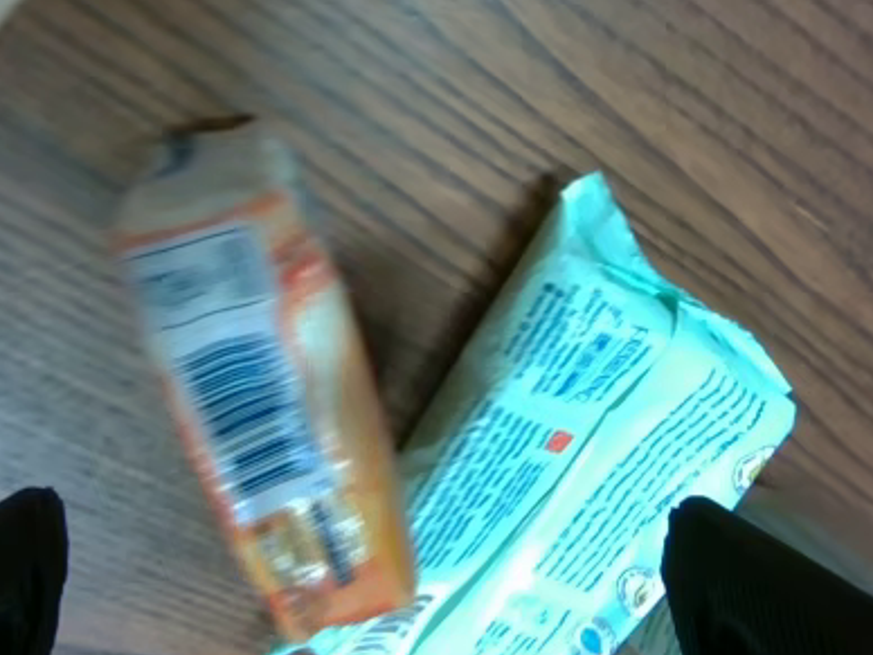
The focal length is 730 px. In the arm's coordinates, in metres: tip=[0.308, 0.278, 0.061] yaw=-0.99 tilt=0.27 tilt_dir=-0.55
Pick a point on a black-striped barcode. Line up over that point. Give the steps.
Black-striped barcode: pixel (239, 381)
Spot straight below the gripper: (353, 486)
Gap right in the image ≈ -0.015 m
Gap up in the image ≈ 0.017 m
Image right, in the arm's axes = (cos(yaw), sin(yaw)) = (cos(-0.99), sin(-0.99)) = (0.549, -0.836)
Image up, in the arm's axes = (-sin(yaw), cos(yaw)) = (0.836, 0.549)
Move = gap right × image right + gap up × image up = -0.015 × (0.549, -0.836) + 0.017 × (0.836, 0.549) = (0.006, 0.022) m
Target = tip + move = (0.308, 0.278) + (0.006, 0.022) = (0.314, 0.300) m
Distance to move = √(0.006² + 0.022²) = 0.023 m
Lined up already (within 0.02 m)? 0.023 ≥ 0.02, so no
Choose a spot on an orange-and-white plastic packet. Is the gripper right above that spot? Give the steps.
Orange-and-white plastic packet: pixel (246, 318)
Spot straight below the gripper: (353, 486)
Gap right in the image ≈ -0.014 m
Gap up in the image ≈ 0.026 m
Image right, in the arm's axes = (cos(yaw), sin(yaw)) = (cos(-0.99), sin(-0.99)) = (0.549, -0.836)
Image up, in the arm's axes = (-sin(yaw), cos(yaw)) = (0.836, 0.549)
Move = gap right × image right + gap up × image up = -0.014 × (0.549, -0.836) + 0.026 × (0.836, 0.549) = (0.014, 0.026) m
Target = tip + move = (0.308, 0.278) + (0.014, 0.026) = (0.322, 0.304) m
Distance to move = √(0.014² + 0.026²) = 0.030 m
Lined up (within 0.02 m)? 0.030 ≥ 0.02, so no
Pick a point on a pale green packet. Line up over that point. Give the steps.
Pale green packet: pixel (610, 413)
Spot straight below the gripper: (353, 486)
Gap right in the image ≈ 0.060 m
Gap up in the image ≈ -0.013 m (as if seen from straight overhead; perspective puts the point's pixel above the landing spot)
Image right, in the arm's axes = (cos(yaw), sin(yaw)) = (cos(-0.99), sin(-0.99)) = (0.549, -0.836)
Image up, in the arm's axes = (-sin(yaw), cos(yaw)) = (0.836, 0.549)
Move = gap right × image right + gap up × image up = 0.060 × (0.549, -0.836) + (-0.013) × (0.836, 0.549) = (0.022, -0.057) m
Target = tip + move = (0.308, 0.278) + (0.022, -0.057) = (0.330, 0.221) m
Distance to move = √(0.022² + (-0.057)²) = 0.061 m
Lined up already (within 0.02 m)? 0.061 ≥ 0.02, so no
